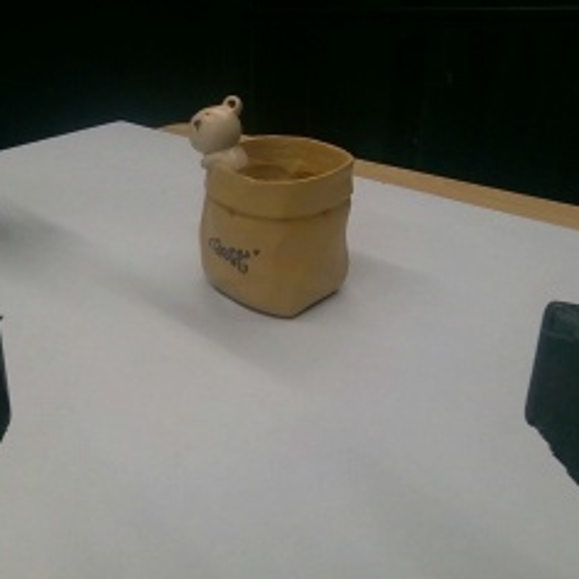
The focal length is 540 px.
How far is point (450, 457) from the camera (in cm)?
20.2
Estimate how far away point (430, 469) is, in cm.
19.8
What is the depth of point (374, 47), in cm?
149.5
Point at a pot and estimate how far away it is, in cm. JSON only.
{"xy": [276, 222], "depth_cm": 25.8}
